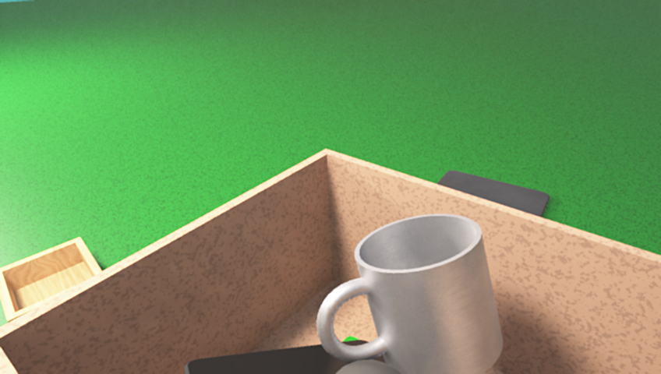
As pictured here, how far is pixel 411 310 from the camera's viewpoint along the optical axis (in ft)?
0.761

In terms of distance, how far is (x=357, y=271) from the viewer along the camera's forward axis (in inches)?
18.19

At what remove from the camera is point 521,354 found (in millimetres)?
364

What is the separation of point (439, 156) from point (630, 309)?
0.513 meters

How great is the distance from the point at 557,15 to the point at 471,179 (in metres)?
1.817

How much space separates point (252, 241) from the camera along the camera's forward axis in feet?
1.206

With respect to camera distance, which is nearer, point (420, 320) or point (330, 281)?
point (420, 320)

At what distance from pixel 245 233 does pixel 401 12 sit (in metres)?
2.236

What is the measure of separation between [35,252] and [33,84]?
98.6 cm

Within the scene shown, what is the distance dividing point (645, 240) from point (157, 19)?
2561 millimetres

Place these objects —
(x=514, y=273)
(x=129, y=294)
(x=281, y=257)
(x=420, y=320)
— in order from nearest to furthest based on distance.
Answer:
1. (x=420, y=320)
2. (x=129, y=294)
3. (x=514, y=273)
4. (x=281, y=257)

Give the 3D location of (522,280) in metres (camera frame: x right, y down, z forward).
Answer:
(0.152, 0.074, 0.333)

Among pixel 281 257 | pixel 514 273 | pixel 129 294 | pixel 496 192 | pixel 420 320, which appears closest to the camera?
pixel 420 320

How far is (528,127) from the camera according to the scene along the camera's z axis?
88.2cm

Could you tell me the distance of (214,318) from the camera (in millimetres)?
360

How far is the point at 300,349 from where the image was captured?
31.6 cm

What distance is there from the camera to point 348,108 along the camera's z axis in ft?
3.342

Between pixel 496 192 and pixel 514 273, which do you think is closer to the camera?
pixel 514 273

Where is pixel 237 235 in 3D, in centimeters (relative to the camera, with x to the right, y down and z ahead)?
(-7.8, 4.1, 35.1)

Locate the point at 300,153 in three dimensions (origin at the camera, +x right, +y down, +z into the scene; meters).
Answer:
(-0.058, -0.064, 0.810)

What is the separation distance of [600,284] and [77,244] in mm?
557

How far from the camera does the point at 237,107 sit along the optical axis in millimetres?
1056

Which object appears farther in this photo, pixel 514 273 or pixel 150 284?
pixel 514 273
